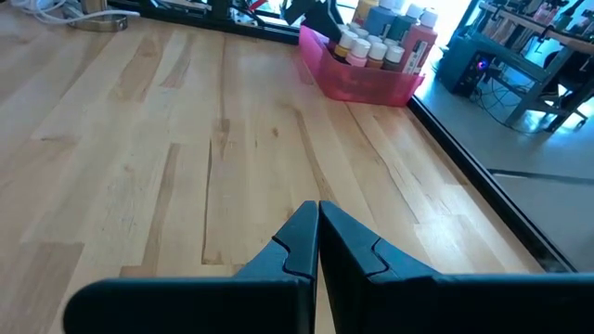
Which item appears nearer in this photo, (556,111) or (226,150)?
(226,150)

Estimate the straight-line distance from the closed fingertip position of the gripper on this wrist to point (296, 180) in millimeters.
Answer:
237

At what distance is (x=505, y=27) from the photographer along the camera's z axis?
3.240 m

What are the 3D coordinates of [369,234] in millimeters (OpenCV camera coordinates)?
(19, 18, 78)

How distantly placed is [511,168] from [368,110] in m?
2.335

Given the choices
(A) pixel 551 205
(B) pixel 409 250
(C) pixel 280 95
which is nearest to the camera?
(B) pixel 409 250

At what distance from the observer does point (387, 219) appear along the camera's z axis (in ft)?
1.089

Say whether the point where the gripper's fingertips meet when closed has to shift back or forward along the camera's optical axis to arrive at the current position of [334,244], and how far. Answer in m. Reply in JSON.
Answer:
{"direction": "back", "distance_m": 0.027}

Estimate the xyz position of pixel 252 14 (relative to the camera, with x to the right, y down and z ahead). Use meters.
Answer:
(-0.097, -0.347, 0.694)

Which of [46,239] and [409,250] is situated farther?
[409,250]

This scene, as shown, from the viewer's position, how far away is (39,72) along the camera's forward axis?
388mm

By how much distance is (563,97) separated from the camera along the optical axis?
301.5 centimetres

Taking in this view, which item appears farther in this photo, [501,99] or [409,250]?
[501,99]

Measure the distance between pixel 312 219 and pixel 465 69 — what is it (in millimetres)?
3808

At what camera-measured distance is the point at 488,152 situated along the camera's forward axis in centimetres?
240.8

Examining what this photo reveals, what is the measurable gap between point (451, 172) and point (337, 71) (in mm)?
236

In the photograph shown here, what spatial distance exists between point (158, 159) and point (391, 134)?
342 mm

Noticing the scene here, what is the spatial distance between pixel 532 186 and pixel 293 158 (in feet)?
8.162

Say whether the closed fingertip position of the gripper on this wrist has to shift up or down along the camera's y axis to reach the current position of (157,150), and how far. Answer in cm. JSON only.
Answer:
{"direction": "up", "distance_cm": 3.4}

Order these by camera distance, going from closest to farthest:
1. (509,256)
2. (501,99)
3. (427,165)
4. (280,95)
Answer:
1. (509,256)
2. (427,165)
3. (280,95)
4. (501,99)

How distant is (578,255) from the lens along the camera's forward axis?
1.694m

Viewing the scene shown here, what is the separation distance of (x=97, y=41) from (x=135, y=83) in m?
0.154

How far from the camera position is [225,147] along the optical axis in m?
0.360

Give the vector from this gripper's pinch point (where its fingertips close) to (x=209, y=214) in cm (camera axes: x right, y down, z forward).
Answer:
(-9.0, 2.8, 17.2)

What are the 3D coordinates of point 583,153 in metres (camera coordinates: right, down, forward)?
(2.716, -0.108, 2.818)

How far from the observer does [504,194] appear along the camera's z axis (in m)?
0.396

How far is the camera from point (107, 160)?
0.301m
